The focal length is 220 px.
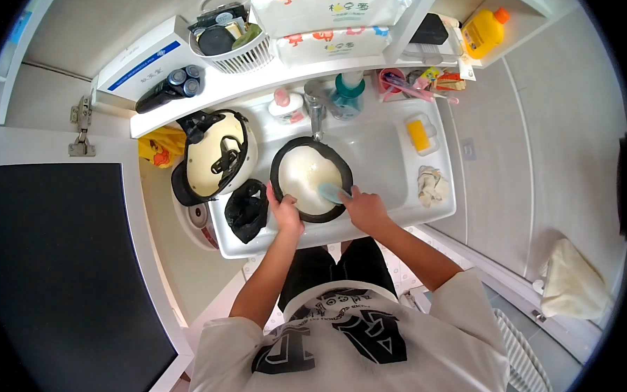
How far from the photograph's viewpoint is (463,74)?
26.9 cm

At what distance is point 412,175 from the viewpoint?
65.3 cm

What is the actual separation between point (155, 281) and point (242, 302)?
19.4 cm

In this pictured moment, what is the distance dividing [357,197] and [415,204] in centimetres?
27.8

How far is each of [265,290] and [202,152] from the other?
45.8cm

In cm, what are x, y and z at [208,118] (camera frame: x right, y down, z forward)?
(-30.0, -22.0, 53.9)

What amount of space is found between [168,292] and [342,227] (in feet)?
2.443

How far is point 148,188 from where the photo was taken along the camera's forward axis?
0.663 m

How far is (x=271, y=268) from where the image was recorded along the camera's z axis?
0.451 metres

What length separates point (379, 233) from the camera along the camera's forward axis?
0.466 meters

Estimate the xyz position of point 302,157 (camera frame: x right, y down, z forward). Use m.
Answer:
(-0.033, -0.116, 0.649)

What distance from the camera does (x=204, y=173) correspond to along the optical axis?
614 mm

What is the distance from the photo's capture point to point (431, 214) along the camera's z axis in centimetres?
65.6

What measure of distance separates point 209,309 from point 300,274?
536 mm

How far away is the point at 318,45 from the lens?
0.767 ft

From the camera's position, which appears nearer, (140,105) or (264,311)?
(140,105)

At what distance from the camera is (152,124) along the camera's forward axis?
32.0 centimetres

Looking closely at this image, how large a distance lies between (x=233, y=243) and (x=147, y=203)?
40.0 centimetres

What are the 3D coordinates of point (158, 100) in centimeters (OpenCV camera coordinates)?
(-27.2, -16.6, 28.0)
